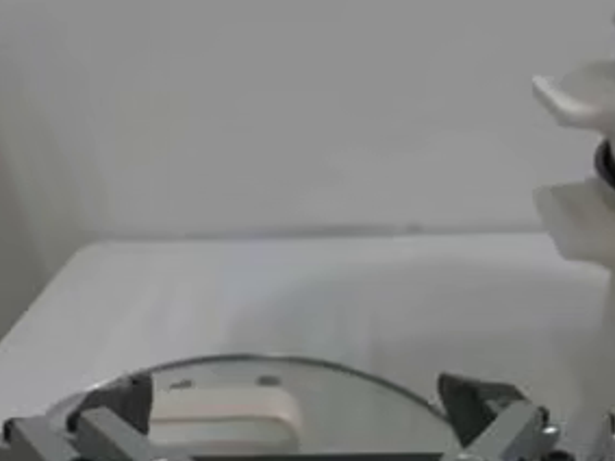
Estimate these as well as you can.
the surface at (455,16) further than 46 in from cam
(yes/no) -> No.
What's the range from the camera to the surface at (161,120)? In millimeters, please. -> 668 mm.
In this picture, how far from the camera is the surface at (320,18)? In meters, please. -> 0.627 m.
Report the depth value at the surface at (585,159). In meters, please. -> 0.659 m.
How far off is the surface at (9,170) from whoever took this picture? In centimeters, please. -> 69.4 cm.
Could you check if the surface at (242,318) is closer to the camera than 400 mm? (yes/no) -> No.
